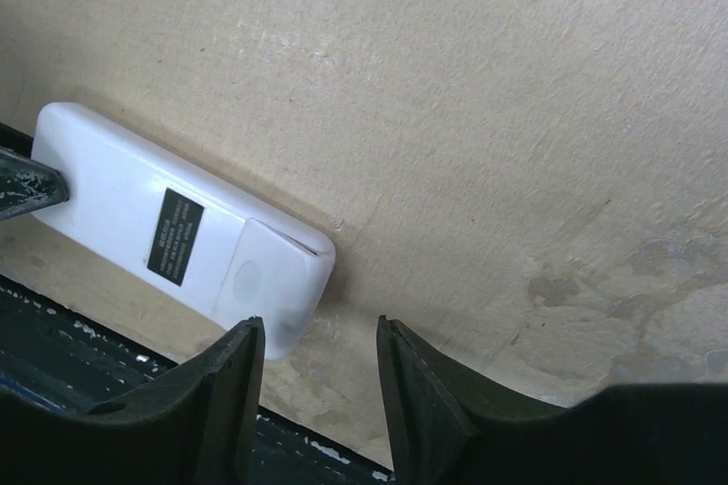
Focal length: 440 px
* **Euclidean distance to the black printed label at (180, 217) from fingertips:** 6.9 centimeters.
